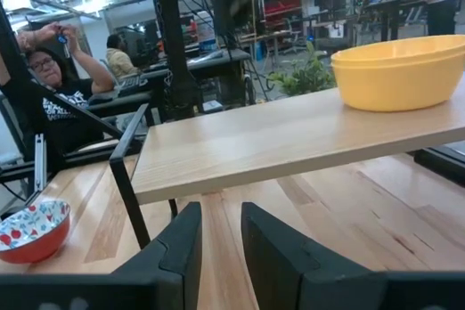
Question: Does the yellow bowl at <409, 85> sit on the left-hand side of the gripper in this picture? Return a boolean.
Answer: false

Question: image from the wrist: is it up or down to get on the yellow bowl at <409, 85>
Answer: up

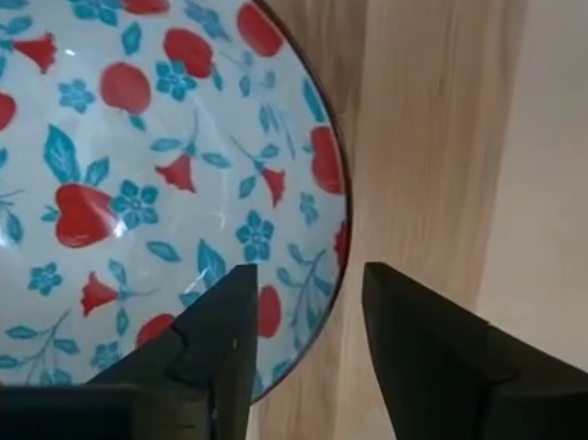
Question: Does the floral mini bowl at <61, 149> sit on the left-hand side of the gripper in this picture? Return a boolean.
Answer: true

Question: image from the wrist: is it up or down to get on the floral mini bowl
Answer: up

